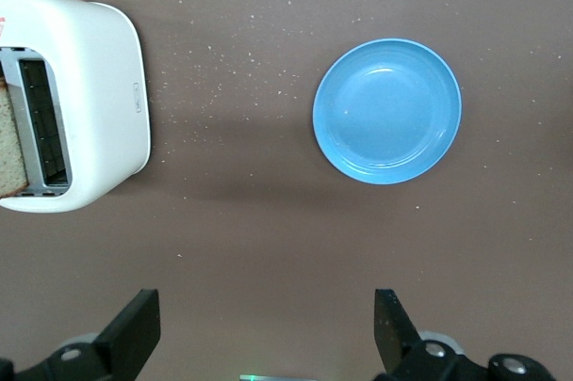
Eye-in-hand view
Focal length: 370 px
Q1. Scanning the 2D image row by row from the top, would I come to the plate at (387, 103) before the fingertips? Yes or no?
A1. yes

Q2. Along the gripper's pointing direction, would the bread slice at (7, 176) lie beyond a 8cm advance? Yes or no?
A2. yes

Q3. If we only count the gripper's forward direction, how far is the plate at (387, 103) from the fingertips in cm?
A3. 34.9cm

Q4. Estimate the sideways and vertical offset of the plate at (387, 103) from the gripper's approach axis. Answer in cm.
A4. 14.2cm right, 10.8cm up

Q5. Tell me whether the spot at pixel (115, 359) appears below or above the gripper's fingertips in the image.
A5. below

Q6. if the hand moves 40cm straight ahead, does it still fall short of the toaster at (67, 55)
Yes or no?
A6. no

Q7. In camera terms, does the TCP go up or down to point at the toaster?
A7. up

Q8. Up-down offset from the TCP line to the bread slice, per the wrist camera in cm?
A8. 2.9cm up

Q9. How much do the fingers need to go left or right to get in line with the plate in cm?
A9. 14.2cm right

